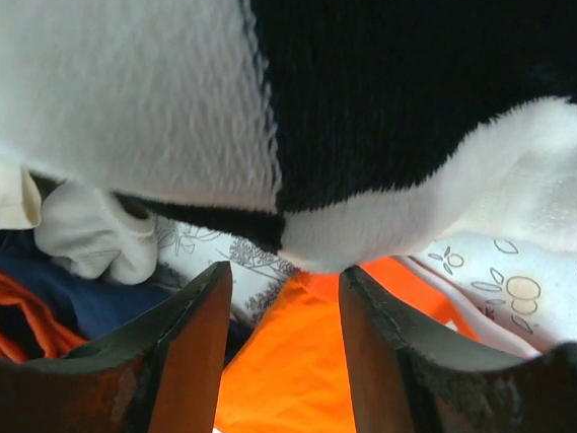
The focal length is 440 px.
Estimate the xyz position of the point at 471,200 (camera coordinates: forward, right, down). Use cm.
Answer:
(11.7, 4.9, -0.4)

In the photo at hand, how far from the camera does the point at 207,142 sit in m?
0.065

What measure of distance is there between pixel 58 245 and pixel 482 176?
19.0 cm

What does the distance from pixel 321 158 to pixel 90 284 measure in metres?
0.175

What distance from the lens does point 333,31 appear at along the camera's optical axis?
2.37 inches

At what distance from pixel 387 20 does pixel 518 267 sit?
0.393 feet

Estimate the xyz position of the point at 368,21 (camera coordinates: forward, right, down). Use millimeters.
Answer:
(62, 11, -28)

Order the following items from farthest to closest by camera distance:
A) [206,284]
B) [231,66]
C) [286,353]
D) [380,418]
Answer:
[286,353] > [206,284] > [380,418] > [231,66]

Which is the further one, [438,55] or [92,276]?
[92,276]

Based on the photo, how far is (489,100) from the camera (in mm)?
96

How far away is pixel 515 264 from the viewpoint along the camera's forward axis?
0.501 feet

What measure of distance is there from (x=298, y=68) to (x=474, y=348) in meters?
0.054

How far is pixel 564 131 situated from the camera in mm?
115

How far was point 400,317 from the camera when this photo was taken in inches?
3.70

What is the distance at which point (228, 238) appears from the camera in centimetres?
20.5

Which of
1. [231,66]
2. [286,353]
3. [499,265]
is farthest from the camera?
[286,353]

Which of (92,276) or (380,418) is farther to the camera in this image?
(92,276)

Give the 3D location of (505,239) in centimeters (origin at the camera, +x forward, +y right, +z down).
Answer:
(15.0, 7.4, 0.8)

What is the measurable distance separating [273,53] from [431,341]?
5.7 centimetres

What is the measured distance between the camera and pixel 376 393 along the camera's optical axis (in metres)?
0.085

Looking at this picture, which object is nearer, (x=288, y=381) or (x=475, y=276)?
(x=475, y=276)

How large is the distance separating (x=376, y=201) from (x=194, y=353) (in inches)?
2.07

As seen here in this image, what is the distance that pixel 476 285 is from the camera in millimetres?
163
